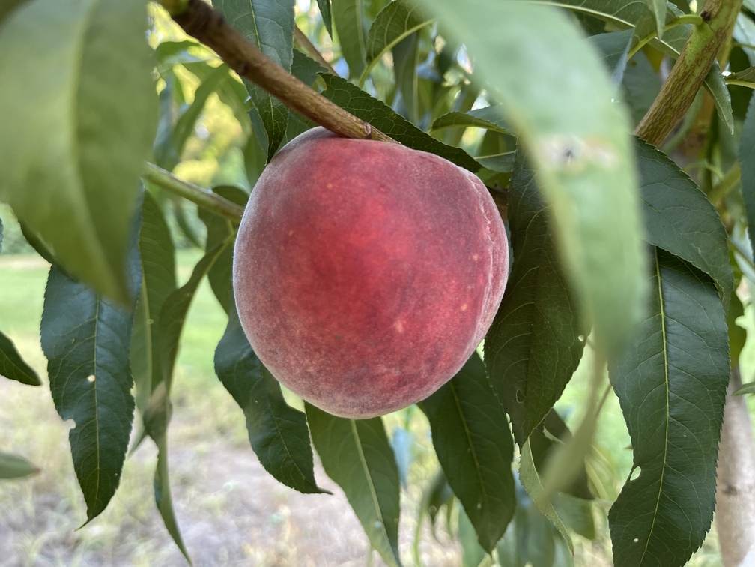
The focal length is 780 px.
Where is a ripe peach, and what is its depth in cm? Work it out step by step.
Pixel: (367, 271)
Edge pixels: (365, 141), (369, 415)
Span in the image = √((369 - 365)² + (415 - 141)²) = 274 px
Physical span ≈ 6.8 cm
Depth = focal length · physical span / span in the image = 780 · 6.8 / 274 = 19.4 cm
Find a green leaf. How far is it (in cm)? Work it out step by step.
Pixel: (532, 315)
Edge pixels: (521, 154), (521, 445)
Span in the image = 445 - 154 = 291 px
Physical span ≈ 8.1 cm
Depth = focal length · physical span / span in the image = 780 · 8.1 / 291 = 21.7 cm
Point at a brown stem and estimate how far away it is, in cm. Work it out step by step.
Pixel: (311, 49)
Edge pixels: (293, 25), (335, 74)
Span in the image = √((335 - 293)² + (74 - 25)²) = 65 px
Physical span ≈ 2.5 cm
Depth = focal length · physical span / span in the image = 780 · 2.5 / 65 = 30.0 cm
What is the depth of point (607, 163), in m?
0.12
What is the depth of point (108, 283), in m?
0.13
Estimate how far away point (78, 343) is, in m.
0.27
